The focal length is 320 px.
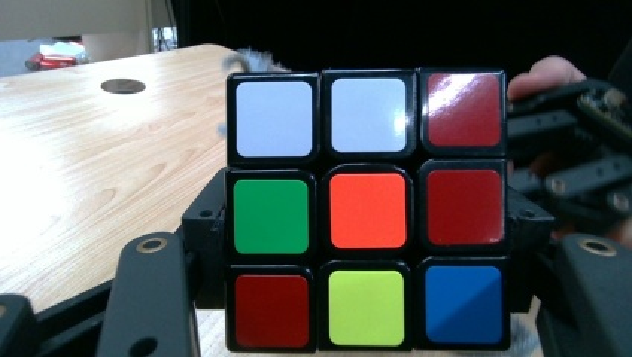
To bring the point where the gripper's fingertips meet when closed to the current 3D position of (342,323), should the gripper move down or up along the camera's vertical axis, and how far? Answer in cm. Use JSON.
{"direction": "down", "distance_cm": 2.7}

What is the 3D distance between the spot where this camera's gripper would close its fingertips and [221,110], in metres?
0.332

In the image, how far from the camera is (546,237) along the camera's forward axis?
62mm

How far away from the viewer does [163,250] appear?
0.218ft

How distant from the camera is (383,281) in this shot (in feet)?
0.206

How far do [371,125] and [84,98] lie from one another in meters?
0.415

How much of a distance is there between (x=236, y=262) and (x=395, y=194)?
3.5 centimetres

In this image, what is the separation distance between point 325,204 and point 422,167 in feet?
0.067

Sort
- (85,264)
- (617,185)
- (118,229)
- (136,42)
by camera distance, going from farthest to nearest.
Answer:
(136,42) > (118,229) > (85,264) > (617,185)

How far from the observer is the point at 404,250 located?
0.063 meters

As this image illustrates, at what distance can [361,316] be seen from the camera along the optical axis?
6.4 cm

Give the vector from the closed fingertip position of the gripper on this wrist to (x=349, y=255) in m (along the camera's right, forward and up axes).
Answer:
(-0.003, -0.047, -0.013)

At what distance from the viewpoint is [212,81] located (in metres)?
0.475

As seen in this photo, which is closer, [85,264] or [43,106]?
[85,264]

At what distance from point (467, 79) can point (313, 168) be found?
3.5cm

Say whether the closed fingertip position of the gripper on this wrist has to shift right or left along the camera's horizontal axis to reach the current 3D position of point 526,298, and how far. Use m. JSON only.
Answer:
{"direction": "right", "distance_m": 0.033}

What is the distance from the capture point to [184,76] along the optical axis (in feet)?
1.538

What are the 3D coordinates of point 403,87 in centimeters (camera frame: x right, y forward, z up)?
(1.7, 6.4, 1.8)

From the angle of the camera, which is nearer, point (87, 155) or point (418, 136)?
point (418, 136)

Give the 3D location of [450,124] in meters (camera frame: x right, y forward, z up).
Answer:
(0.027, 0.064, 0.011)

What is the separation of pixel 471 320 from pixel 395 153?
0.115ft

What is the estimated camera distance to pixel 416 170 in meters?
0.066

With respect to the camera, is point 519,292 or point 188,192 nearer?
point 519,292

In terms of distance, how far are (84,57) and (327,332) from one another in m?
2.303

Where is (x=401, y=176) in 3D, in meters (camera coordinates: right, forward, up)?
(0.017, 0.063, 0.000)

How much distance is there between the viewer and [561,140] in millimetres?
164

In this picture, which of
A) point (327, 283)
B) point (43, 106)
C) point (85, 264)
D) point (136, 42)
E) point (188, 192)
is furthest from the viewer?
point (136, 42)
